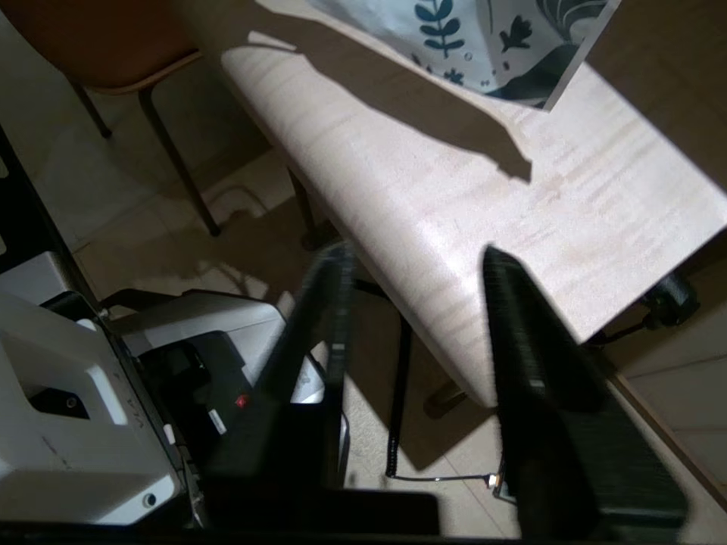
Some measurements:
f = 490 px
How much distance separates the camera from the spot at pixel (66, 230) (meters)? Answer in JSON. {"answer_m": 1.202}
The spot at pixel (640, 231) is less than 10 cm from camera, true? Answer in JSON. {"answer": false}
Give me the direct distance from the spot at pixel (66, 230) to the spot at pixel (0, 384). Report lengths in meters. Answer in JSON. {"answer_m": 1.077}
